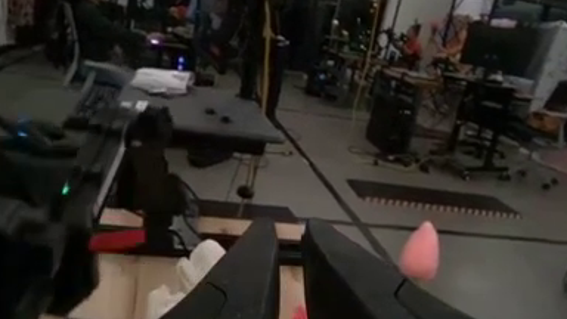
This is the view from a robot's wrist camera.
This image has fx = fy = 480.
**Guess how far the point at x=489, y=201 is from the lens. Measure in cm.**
Estimated at 410.6 cm.

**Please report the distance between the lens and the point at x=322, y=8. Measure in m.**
Maybe 6.021 m.

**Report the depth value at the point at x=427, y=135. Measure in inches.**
The depth is 208.5 in.

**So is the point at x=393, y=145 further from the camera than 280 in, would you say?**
No

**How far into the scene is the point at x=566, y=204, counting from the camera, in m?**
4.392 m.

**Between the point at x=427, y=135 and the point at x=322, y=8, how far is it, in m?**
2.075 m or so.

